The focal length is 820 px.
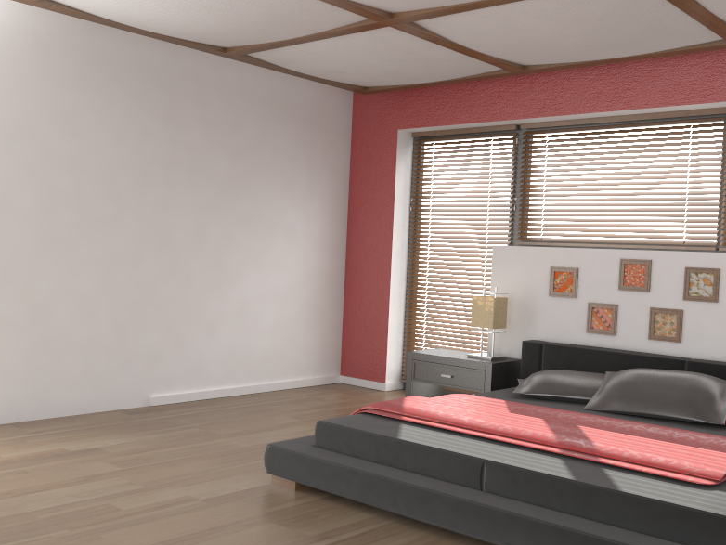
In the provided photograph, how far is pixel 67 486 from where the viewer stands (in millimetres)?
3608

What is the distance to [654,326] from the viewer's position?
512cm

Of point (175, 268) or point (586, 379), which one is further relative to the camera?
point (175, 268)

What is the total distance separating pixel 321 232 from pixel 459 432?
3.28 metres

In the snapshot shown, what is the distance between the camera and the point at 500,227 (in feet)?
20.3

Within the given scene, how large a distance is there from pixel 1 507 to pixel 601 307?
3.71m

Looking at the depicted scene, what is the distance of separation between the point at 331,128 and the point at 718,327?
3.35 meters

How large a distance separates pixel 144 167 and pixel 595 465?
3532mm

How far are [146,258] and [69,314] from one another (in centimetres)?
65

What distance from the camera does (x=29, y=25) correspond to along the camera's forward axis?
4.79 meters

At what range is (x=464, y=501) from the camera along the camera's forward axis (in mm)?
3099

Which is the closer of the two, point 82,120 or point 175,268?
point 82,120

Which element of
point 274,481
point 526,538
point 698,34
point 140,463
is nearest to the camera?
point 526,538

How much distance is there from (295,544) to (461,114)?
3.97m

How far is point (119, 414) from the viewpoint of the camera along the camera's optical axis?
5.21m

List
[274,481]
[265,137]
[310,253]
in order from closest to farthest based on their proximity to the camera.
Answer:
1. [274,481]
2. [265,137]
3. [310,253]

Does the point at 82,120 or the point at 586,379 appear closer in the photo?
the point at 586,379

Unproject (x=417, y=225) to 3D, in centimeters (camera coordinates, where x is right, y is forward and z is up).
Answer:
(44, 674, 39)

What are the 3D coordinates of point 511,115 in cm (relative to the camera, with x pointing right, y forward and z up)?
(106, 593, 112)

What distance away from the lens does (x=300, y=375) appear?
21.7ft

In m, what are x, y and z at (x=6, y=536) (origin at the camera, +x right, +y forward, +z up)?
(-1.31, 2.97, -0.97)

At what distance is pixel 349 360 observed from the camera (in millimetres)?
6908

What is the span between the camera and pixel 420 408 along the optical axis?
3.97m
